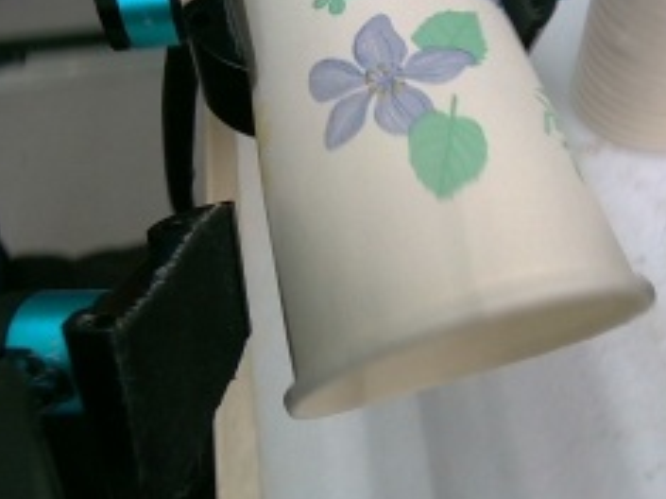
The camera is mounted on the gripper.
### What is the depth value of the spot at pixel (304, 489) in inches?
7.7

### Need the farther of the spot at pixel (94, 352) and the spot at pixel (120, 63) from the camera.
spot at pixel (120, 63)

### In three-dimensional space, how far apart are the spot at pixel (304, 489) and the spot at pixel (94, 352) in inches?
5.5

### Could you check which is nearer to the camera, the spot at pixel (605, 63) or the spot at pixel (392, 472)?
spot at pixel (392, 472)

### How far away from the viewer does the spot at pixel (624, 46) sit in inches?
9.3

### I'd like the distance from the camera to the spot at pixel (610, 347). Give it in inches.
8.1

